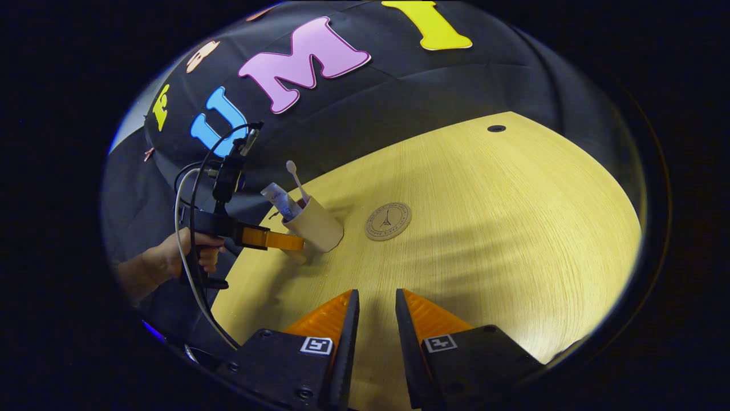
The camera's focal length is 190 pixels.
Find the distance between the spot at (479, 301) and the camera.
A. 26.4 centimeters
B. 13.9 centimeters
B
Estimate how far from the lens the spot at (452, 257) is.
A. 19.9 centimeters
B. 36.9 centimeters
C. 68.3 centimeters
A
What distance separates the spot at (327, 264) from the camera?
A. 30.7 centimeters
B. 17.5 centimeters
A
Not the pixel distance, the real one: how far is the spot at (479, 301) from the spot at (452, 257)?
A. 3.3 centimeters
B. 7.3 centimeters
B
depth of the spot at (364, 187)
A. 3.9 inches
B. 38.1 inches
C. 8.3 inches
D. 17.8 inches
D
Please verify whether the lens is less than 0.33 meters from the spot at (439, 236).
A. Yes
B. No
A
